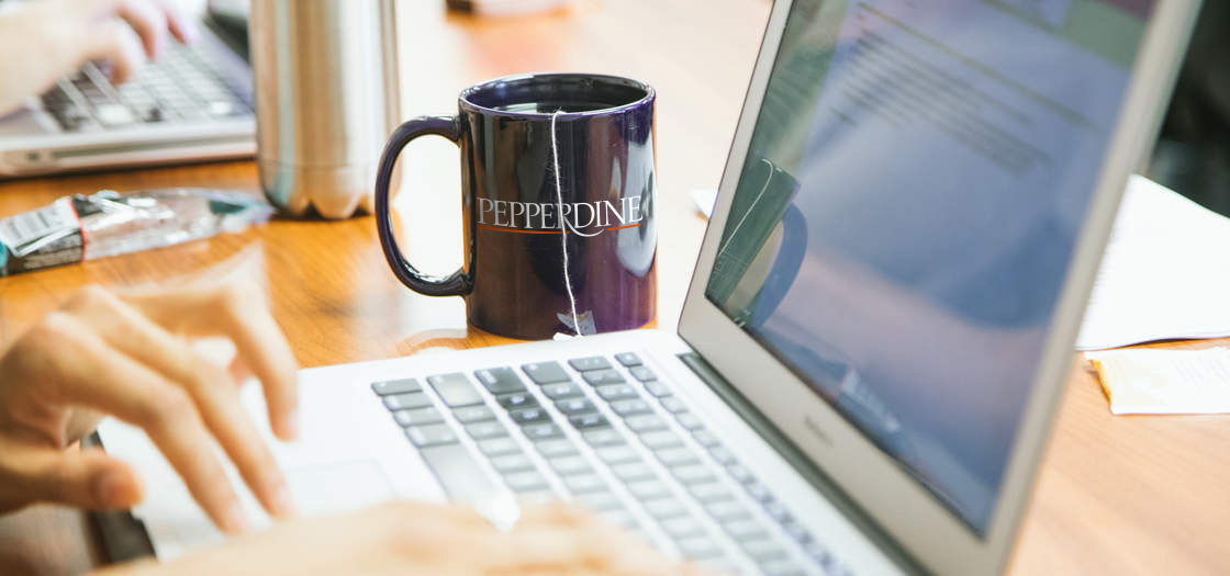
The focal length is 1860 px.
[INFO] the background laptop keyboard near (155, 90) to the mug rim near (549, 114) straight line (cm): 36.5
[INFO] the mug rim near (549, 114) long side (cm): 7.8
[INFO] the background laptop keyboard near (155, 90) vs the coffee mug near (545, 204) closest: coffee mug
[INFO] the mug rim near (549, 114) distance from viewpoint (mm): 714
